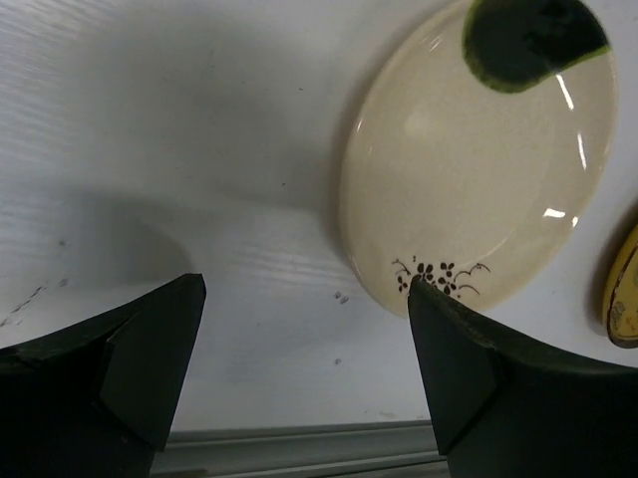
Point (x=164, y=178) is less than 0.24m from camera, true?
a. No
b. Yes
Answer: b
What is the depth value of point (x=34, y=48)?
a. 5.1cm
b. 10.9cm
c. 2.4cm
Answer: b
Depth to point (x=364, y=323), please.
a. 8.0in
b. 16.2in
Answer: a
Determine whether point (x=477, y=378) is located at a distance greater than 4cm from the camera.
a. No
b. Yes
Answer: b
